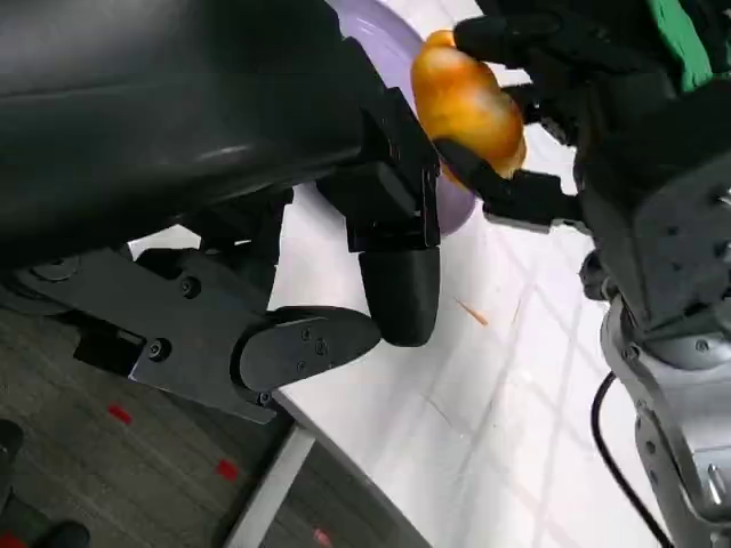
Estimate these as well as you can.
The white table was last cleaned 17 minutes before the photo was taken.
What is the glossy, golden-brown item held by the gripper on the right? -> It appears to be a piece of bread, such as a bun or roll, possibly a toy one.
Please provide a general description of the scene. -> Two robotic arms are positioned over a white table, and the one on the right grips a golden-brown bread-like item above a purple dish. A dark floor with small red marks is visible below the edge of the table.
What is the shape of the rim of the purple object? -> Round.
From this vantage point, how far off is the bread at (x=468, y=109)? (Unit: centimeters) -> Around 21.7 centimeters.
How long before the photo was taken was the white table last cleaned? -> 17 minutes.
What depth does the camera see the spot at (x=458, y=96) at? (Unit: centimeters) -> Around 21.6 centimeters.
